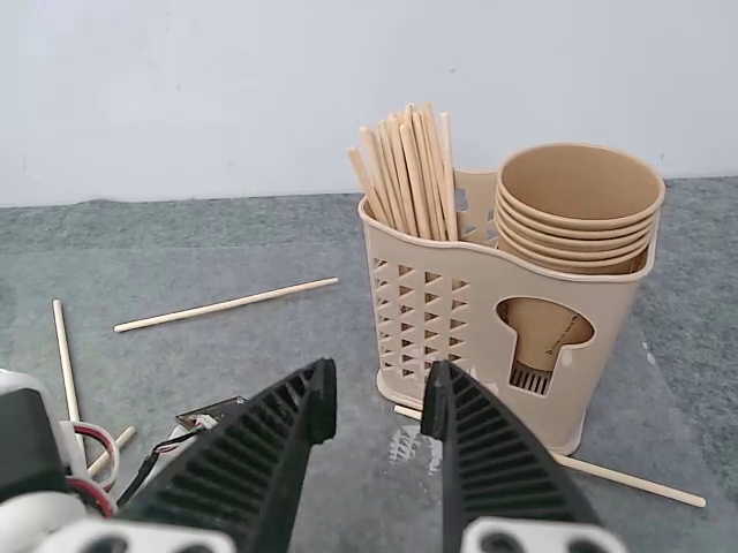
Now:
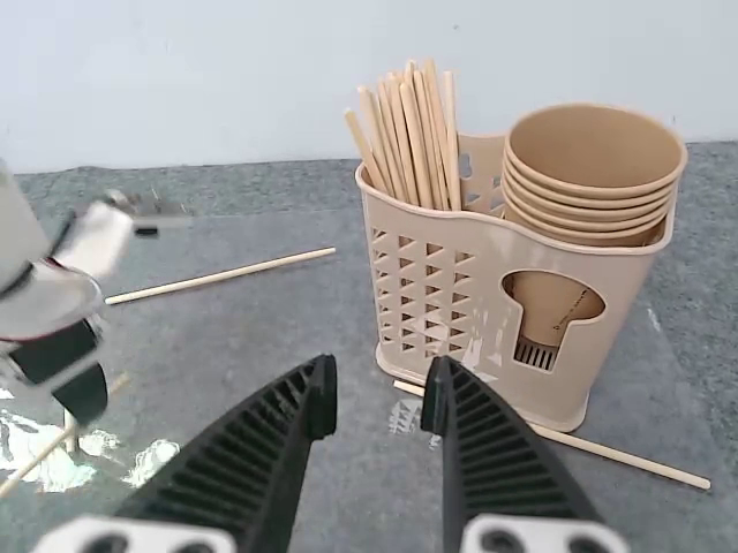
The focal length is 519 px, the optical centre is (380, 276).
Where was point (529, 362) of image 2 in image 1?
[525, 387]
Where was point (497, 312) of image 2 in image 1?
[493, 338]
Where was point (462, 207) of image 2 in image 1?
[459, 238]
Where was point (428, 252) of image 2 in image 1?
[426, 280]
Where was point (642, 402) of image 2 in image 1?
[636, 428]
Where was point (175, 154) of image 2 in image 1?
[184, 189]
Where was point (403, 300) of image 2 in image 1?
[403, 326]
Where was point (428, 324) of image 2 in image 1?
[427, 350]
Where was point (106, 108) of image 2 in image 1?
[120, 145]
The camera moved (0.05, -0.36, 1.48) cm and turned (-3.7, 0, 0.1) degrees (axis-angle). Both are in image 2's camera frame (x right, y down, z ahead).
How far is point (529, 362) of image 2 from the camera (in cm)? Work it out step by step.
Same point in image 1: (525, 387)
Lens distortion: small
Without the rotation = (525, 387) rotated by (3.7, 0, -0.1) degrees = (523, 352)
Parallax in y = 352 − 362 = -10 px
Pixels from centre = 352 − 276 = 76 px
Depth = (focal length × move down − pixels from centre × move ahead) ÷ parallax = (519 × (-0.36) − 76 × 1.48) ÷ (-10) = (-186.84 − 112.48) ÷ (-10) = -299.32 ÷ (-10) = 29.9 cm
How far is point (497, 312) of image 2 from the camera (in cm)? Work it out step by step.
Same point in image 1: (493, 338)
Lens distortion: small
Without the rotation = (493, 338) rotated by (3.7, 0, -0.1) degrees = (492, 304)
Parallax in y = 304 − 312 = -8 px, too small to triangulate
Estimated depth ≈ 27.4 cm
